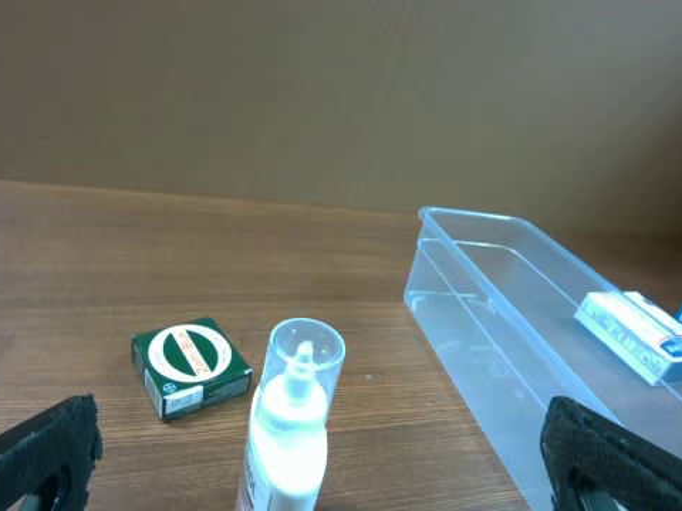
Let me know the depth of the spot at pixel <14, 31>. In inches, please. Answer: Approx. 17.7 inches.
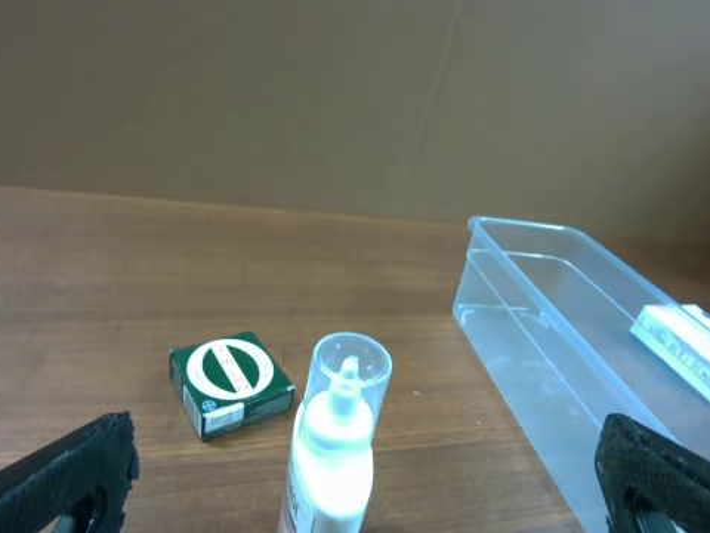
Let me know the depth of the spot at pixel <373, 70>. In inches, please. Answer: Approx. 21.9 inches.
